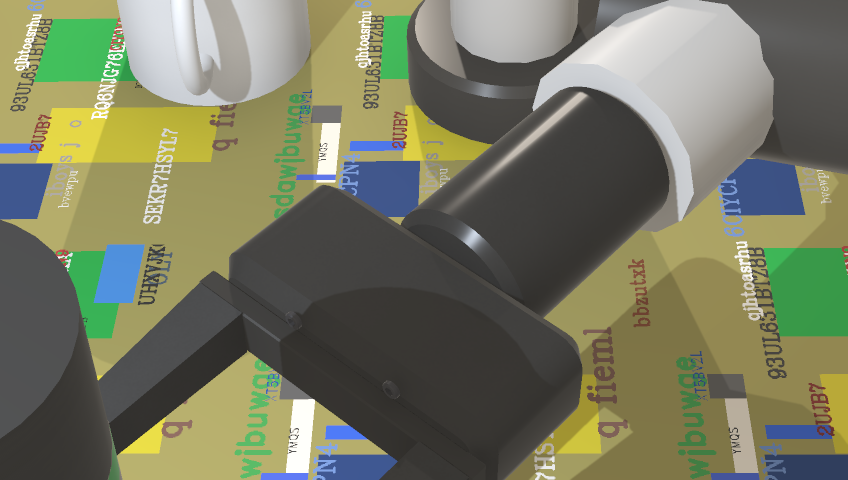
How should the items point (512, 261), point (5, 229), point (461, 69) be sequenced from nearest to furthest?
point (5, 229) < point (512, 261) < point (461, 69)

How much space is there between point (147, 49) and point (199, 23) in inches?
1.45

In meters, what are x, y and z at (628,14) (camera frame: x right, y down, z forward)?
(0.061, -0.067, 0.482)

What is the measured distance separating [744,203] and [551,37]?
114 millimetres

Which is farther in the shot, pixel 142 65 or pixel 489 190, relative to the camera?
pixel 142 65

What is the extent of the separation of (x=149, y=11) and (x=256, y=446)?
228 millimetres

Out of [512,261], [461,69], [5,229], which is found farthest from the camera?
[461,69]

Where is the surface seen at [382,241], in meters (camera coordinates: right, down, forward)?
(-0.011, 0.000, 0.431)

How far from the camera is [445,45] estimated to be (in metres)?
0.744

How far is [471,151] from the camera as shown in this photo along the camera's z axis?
743mm

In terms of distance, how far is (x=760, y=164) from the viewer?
731 millimetres

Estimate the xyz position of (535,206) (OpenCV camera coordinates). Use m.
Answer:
(0.030, -0.009, 0.432)

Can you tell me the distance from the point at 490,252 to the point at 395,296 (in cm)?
2.8

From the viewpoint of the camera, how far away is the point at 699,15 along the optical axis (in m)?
0.473

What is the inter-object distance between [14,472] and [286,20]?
1.674 feet

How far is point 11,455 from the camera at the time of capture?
10.63 inches

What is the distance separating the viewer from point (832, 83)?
18.57 inches

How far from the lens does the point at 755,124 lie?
47.6 centimetres

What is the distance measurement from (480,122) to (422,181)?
38 mm

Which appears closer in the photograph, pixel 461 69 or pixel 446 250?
pixel 446 250

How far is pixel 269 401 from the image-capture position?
0.639 m

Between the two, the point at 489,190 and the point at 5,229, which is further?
the point at 489,190

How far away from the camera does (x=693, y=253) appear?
692mm
